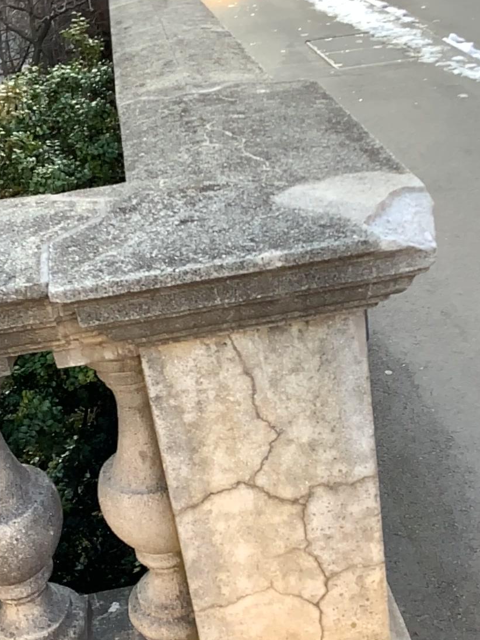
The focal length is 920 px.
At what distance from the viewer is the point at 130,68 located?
2.33m

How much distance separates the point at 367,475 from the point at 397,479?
0.96 metres

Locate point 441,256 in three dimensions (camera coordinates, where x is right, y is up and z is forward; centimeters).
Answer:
(82, 26, 375)

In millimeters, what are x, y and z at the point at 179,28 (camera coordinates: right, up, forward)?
(-189, 903, 2915)

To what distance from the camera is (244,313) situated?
129cm

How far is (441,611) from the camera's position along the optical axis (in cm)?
201

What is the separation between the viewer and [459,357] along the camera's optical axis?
118 inches

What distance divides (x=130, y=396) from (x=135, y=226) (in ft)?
1.06

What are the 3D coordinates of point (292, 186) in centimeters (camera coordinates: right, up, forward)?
(8, 19, 133)

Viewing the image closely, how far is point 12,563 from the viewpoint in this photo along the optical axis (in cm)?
152

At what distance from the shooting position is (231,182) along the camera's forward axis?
54.3 inches

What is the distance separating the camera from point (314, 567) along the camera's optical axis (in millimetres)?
1569

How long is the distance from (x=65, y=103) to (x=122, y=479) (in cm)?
188

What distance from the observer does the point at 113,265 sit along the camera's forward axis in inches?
47.1

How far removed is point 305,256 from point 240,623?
747 mm

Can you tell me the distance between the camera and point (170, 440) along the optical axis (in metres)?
1.46
